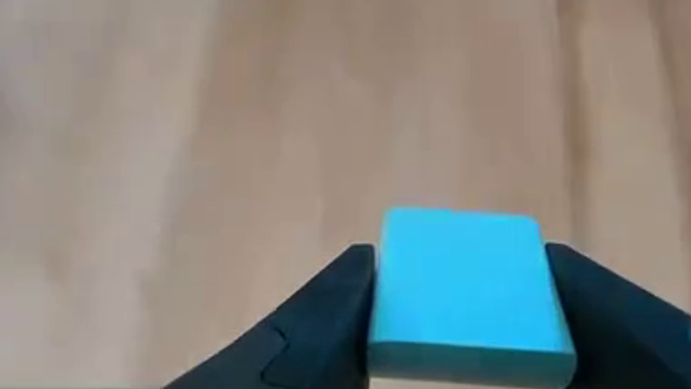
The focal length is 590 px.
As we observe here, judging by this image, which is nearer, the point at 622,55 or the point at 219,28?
the point at 622,55

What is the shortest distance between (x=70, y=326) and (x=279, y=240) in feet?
0.33

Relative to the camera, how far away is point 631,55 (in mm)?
280

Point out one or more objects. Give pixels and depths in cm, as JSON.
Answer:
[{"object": "cyan block", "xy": [468, 291], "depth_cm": 9.0}]

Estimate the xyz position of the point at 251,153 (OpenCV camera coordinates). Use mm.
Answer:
(-45, -20, 295)

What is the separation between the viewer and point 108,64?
0.34 meters

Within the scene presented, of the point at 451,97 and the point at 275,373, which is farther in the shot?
the point at 451,97

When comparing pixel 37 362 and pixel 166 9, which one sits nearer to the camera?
pixel 37 362

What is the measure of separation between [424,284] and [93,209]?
247 mm

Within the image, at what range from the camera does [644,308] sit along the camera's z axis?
0.07 meters

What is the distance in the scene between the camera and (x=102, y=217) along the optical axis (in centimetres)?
29.5

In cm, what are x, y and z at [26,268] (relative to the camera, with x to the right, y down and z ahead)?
(-15.0, 3.5, 29.1)

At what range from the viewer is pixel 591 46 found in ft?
0.94

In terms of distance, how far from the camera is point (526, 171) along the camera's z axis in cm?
26.6

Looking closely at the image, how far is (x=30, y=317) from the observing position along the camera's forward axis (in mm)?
280

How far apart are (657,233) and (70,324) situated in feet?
0.86

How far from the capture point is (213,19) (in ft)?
1.10

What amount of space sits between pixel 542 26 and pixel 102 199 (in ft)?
0.78
